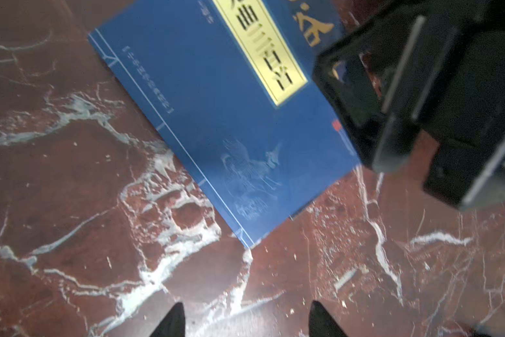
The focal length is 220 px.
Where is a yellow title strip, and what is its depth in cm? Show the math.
Pixel: (246, 15)
Opposite edges: (242, 49), (277, 28)
Span in pixels = √((277 - 242)² + (49 - 28)²) = 41 px
Physical span ≈ 3.1 cm
Distance = focal length · physical span / span in pixels = 220 · 3.1 / 41 = 16.6 cm
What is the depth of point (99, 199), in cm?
16.1
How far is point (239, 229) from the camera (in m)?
0.18
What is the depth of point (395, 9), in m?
0.08
